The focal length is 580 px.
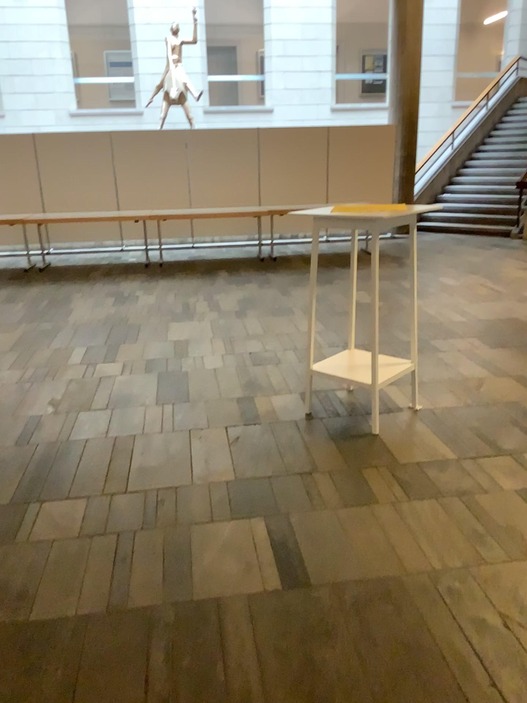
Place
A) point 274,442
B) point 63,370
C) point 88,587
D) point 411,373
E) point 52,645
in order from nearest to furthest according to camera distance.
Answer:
point 52,645
point 88,587
point 274,442
point 411,373
point 63,370

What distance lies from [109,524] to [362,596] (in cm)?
110

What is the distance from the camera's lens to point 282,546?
2.31 m

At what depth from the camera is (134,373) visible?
13.9 ft

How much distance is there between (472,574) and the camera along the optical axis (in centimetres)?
213

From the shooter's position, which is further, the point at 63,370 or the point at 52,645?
the point at 63,370

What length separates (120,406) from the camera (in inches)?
144

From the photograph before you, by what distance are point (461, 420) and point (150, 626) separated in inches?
84.4

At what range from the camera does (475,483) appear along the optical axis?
2.71 m

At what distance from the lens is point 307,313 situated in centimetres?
334

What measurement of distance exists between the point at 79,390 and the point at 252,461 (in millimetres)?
1582

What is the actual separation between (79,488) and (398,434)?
66.5 inches

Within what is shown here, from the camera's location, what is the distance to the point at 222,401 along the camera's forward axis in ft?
12.1

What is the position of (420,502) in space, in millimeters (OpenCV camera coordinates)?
(686, 676, 2572)

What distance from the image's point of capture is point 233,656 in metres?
1.80

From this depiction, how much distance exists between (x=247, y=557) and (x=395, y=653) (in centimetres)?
67

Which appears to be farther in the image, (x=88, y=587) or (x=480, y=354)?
(x=480, y=354)

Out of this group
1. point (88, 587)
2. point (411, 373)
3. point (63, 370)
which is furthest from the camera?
point (63, 370)

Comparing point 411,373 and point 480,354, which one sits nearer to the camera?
point 411,373

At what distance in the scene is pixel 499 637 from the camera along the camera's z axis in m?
1.85

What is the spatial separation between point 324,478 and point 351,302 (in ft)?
4.39

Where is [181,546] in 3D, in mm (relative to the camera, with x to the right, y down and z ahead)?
(-333, 785, 2322)

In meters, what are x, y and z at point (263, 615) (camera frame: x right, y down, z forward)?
(0.00, 0.89, 1.96)
